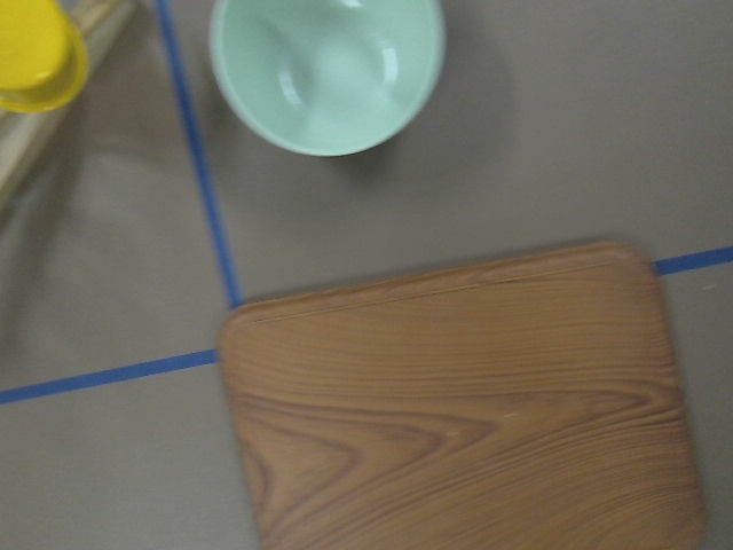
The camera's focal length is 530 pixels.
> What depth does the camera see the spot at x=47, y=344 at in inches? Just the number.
15.9
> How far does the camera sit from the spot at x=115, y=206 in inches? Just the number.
15.5
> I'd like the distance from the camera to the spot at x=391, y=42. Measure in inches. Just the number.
13.7
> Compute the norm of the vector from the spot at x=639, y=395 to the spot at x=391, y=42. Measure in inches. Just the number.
11.1
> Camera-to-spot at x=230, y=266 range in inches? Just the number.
15.2
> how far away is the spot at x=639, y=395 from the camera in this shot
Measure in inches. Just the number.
13.7
